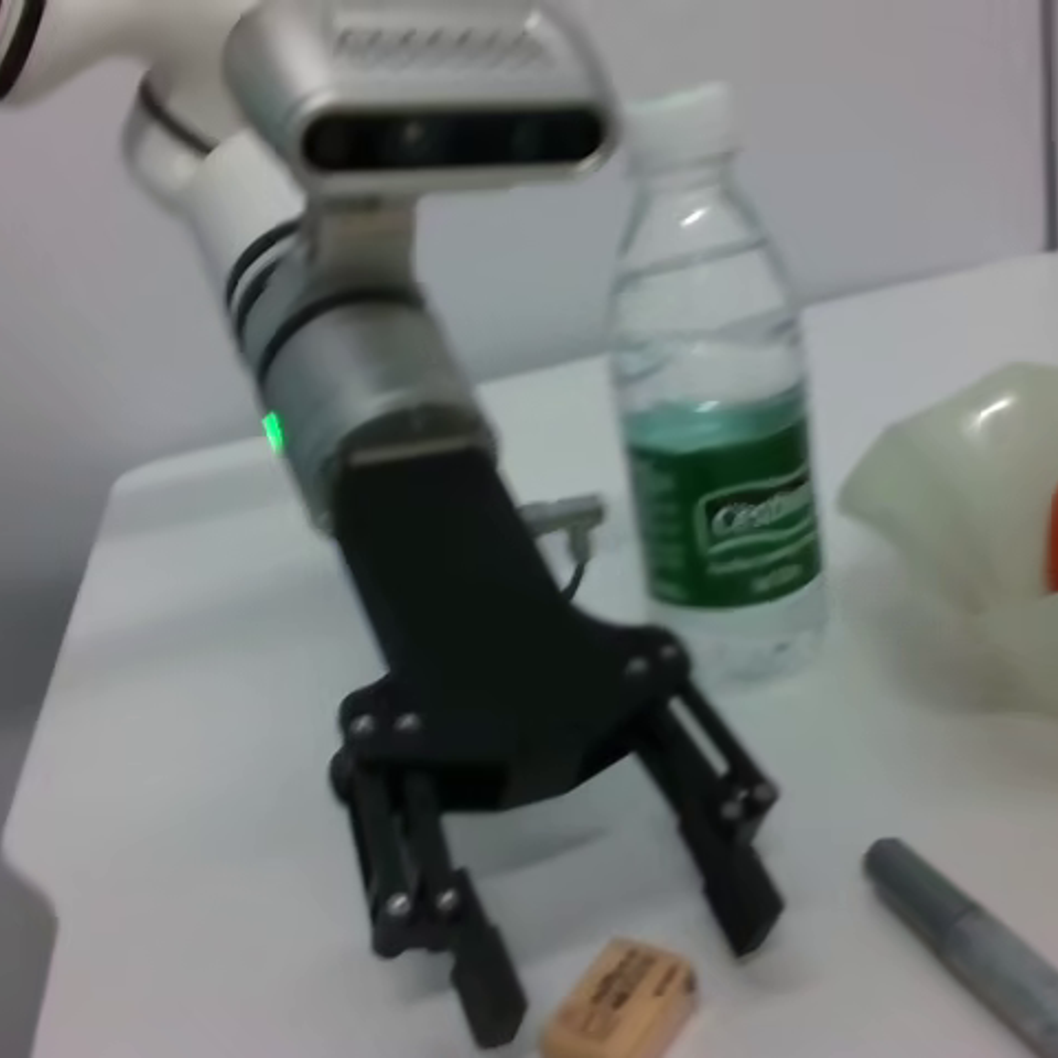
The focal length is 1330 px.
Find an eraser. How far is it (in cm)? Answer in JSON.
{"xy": [622, 999], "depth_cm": 28.8}
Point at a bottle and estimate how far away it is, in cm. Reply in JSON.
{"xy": [717, 441], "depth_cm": 39.2}
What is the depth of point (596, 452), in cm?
66.0
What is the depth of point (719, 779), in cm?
29.3
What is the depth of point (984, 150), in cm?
82.6
